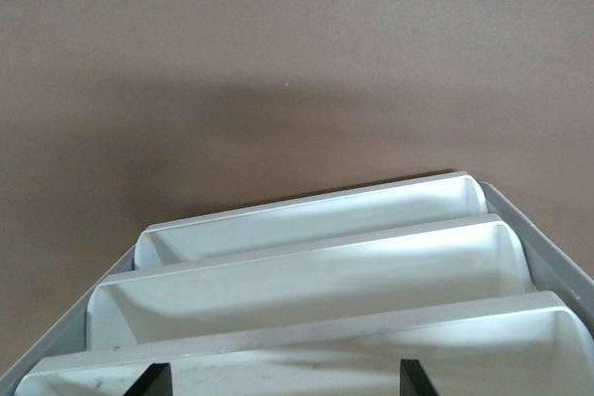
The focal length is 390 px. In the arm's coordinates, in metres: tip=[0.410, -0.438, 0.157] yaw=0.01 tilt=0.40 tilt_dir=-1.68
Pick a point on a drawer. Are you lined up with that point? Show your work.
Drawer: at (308, 379)
Where the gripper would land: (288, 360)
Gap right in the picture ≈ 0.009 m
Gap up in the picture ≈ -0.009 m
Picture right, in the arm's axes = (cos(yaw), sin(yaw)) = (cos(0.01), sin(0.01)) = (1.000, 0.010)
Picture up, in the arm's axes = (-sin(yaw), cos(yaw)) = (-0.010, 1.000)
Move = gap right · picture right + gap up · picture up = 0.009 · (1.000, 0.010) + (-0.009) · (-0.010, 1.000) = (0.009, -0.009) m
Target = tip + move = (0.410, -0.438) + (0.009, -0.009) = (0.419, -0.447) m
Length of the move = √(0.009² + (-0.009)²) = 0.013 m
Lined up (within 0.02 m)? 0.013 < 0.02, so yes
